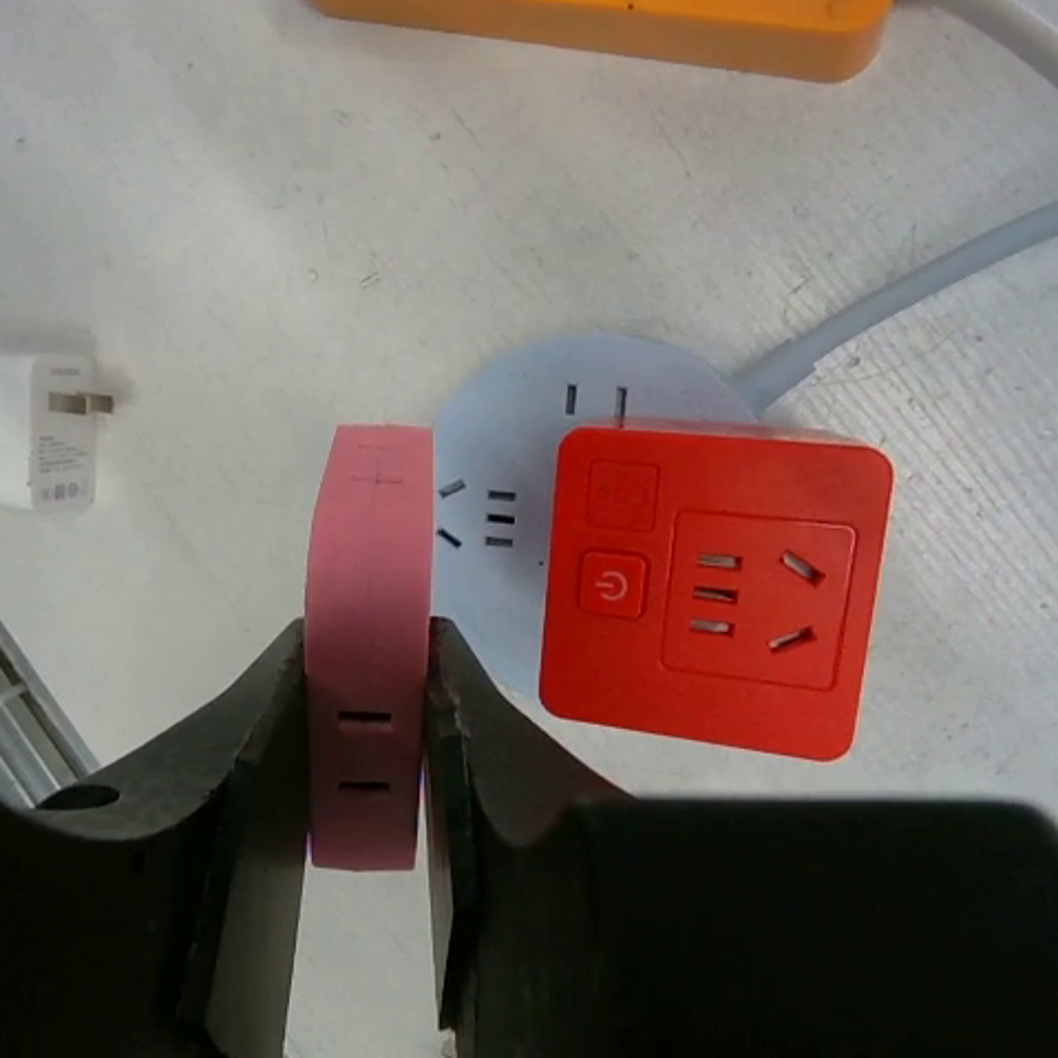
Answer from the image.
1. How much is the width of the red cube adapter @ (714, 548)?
~5.8 centimeters
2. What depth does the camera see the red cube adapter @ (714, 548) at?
~16.0 centimeters
